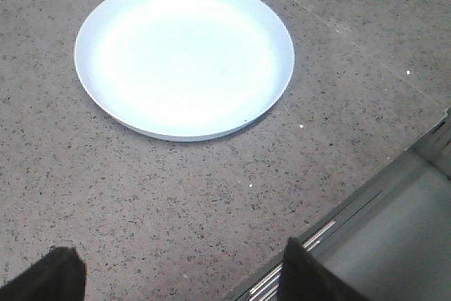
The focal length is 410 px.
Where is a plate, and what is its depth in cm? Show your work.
Pixel: (183, 63)
Edges: (76, 70), (292, 70)
Apparent span = 292 - 76 = 216 px
Actual span: about 17.8 cm
Depth = focal length * actual span / apparent span = 410 * 17.8 / 216 = 33.8 cm
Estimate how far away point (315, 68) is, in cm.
36.9
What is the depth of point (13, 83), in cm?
35.4
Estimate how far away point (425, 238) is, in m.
1.178
